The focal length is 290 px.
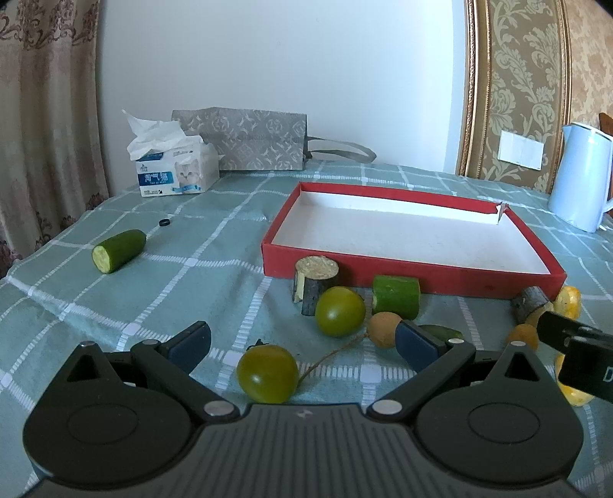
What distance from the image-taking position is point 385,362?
6.96 inches

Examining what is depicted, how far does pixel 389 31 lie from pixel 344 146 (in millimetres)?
417

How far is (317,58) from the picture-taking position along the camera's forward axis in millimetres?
687

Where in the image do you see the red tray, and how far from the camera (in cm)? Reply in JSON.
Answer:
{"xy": [405, 271], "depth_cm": 23.3}

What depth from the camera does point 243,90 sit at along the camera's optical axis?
0.76m

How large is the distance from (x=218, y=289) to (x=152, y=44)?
3.225 ft

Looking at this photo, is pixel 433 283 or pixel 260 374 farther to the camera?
pixel 433 283

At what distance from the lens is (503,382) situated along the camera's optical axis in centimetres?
6.1

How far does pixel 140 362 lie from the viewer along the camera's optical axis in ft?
0.26

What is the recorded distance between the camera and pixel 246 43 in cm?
67.9

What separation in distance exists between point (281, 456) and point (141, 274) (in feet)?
0.89

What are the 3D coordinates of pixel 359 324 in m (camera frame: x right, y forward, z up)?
(0.039, 0.195, -0.048)

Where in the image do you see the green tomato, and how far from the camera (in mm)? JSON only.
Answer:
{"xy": [266, 373], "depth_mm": 143}

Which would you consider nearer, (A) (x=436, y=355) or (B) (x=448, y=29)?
(A) (x=436, y=355)

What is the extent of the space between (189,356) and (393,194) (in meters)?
0.36

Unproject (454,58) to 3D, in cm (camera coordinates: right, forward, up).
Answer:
(44.0, 60.8, 57.8)

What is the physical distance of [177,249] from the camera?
304 mm

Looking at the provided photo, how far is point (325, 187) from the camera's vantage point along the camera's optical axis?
40.2cm

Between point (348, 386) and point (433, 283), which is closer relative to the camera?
point (348, 386)
